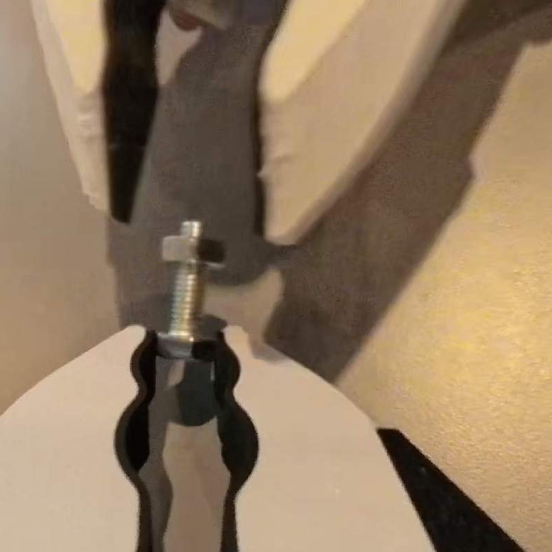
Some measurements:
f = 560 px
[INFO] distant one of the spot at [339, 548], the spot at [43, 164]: The spot at [43, 164]
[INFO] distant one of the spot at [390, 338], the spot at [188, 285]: The spot at [390, 338]
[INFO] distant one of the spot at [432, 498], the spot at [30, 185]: The spot at [30, 185]
